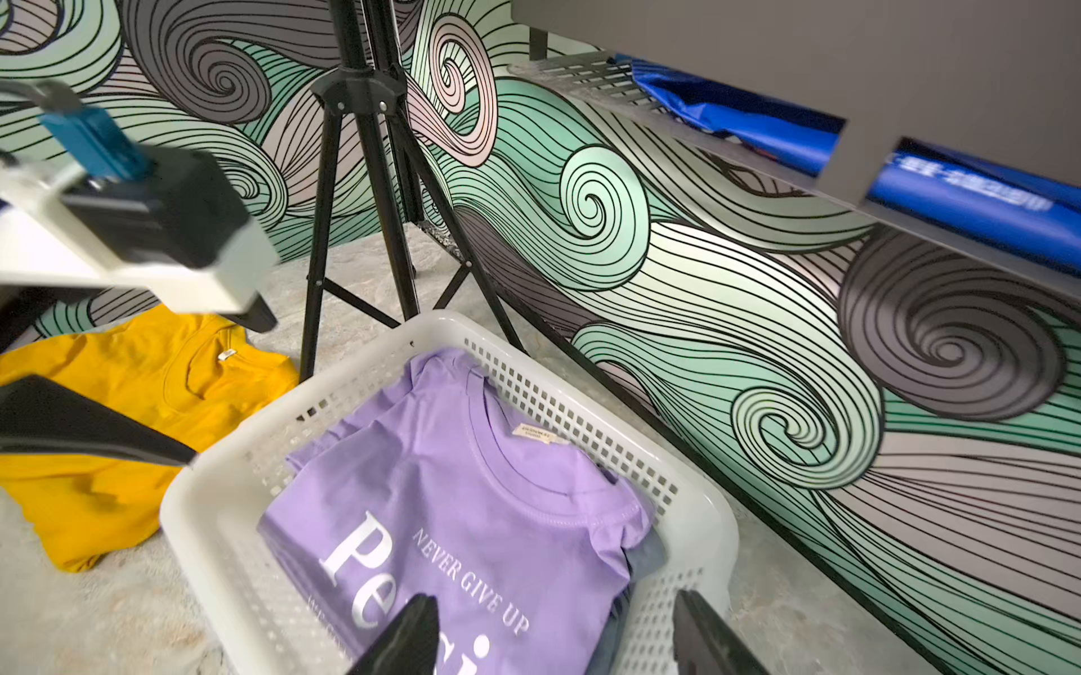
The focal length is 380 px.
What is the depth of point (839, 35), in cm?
12.4
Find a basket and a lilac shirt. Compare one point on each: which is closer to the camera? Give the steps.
Basket: at (272, 634), depth ≈ 23.1 cm
Lilac shirt: at (437, 504), depth ≈ 32.8 cm
Compare the depths: 23.1 < 32.8
Answer: basket
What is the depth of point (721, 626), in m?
0.072
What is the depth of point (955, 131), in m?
0.115
